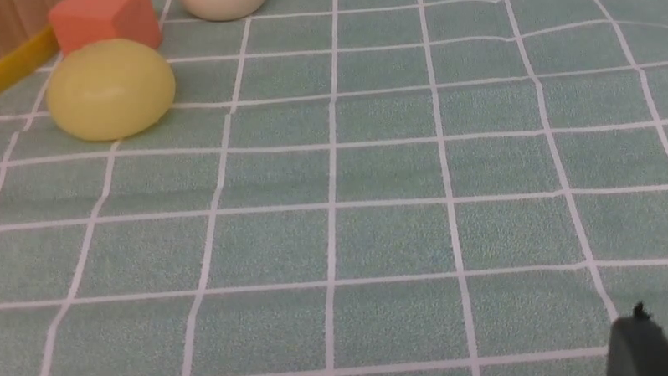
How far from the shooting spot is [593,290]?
0.27 meters

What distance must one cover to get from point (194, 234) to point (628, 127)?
191 mm

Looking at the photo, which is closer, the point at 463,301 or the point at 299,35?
the point at 463,301

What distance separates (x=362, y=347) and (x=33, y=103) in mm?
230

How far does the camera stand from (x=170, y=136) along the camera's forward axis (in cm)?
36.4

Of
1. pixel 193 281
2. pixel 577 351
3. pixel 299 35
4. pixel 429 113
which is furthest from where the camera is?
pixel 299 35

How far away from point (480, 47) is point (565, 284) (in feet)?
0.51

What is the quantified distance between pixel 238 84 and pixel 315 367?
0.17 metres

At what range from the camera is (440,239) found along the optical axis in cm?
29.3

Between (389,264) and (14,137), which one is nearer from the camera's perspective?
(389,264)

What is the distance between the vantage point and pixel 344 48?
15.79 inches

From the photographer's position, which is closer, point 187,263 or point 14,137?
point 187,263

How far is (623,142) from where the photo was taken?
320 millimetres

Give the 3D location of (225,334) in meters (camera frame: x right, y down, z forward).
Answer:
(-0.039, 0.053, 0.276)

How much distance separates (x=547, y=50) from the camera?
37.6 cm

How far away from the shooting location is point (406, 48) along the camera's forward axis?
1.289 feet

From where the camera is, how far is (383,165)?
32.9 centimetres

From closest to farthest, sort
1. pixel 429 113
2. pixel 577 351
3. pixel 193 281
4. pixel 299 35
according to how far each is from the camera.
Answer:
pixel 577 351 → pixel 193 281 → pixel 429 113 → pixel 299 35

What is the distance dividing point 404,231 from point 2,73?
9.00 inches

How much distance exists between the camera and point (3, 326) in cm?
29.4

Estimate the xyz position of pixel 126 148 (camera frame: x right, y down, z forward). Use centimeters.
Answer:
(-9.6, -1.8, 36.1)

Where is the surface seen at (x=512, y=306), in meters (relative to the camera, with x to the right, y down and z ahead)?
(0.064, 0.042, 0.267)

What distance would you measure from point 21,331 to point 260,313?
9.0cm
